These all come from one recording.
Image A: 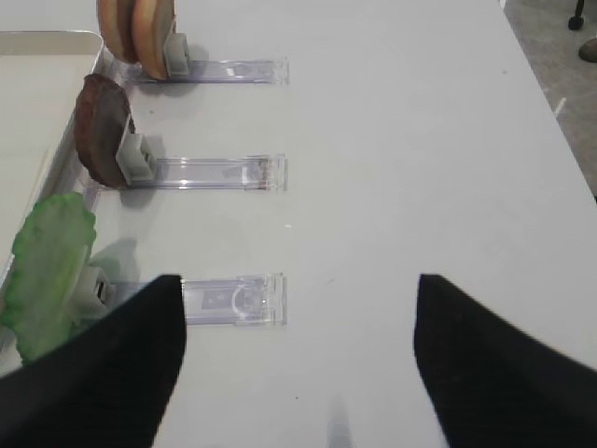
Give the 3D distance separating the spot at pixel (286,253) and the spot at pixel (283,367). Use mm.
Approx. 90 mm.

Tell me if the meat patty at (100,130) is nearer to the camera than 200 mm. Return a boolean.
False

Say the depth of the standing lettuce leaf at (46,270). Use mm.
Approx. 271 mm.

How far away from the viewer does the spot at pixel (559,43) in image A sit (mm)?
Approx. 1876 mm.

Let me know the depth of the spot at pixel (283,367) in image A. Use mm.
Approx. 314 mm.

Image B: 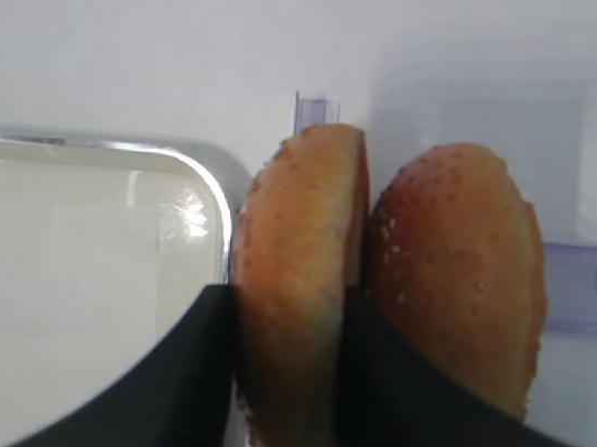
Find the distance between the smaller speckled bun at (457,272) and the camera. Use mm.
Approx. 120 mm.

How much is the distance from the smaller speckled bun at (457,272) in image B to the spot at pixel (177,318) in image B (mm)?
Approx. 134 mm.

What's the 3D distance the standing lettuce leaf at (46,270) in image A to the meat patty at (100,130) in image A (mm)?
Approx. 121 mm.

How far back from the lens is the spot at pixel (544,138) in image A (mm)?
Approx. 442 mm.

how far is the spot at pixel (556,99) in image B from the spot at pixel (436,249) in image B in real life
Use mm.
Approx. 110 mm.

